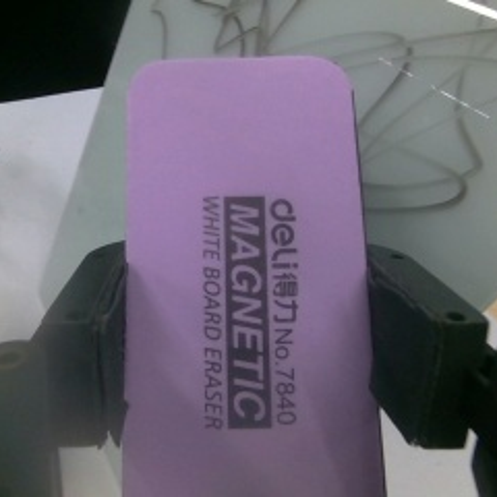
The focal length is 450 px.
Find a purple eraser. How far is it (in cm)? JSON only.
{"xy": [253, 419], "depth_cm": 8.6}
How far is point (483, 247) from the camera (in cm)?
12.3
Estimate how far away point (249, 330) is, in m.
0.09
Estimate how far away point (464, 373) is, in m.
0.07
